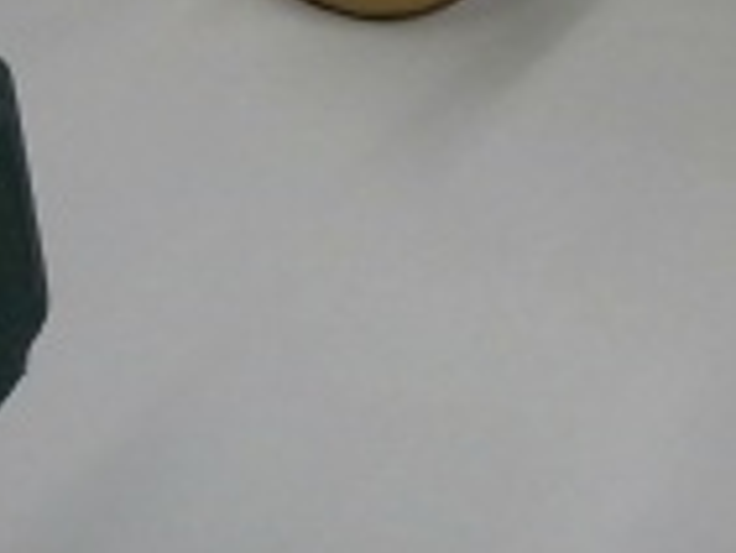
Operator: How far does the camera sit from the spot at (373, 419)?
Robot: It's about 8.5in away.
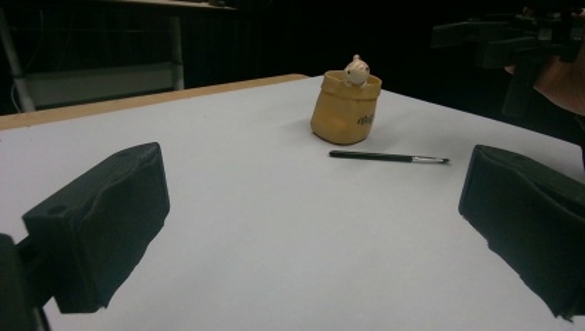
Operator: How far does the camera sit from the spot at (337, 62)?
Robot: It's about 44.7in away.
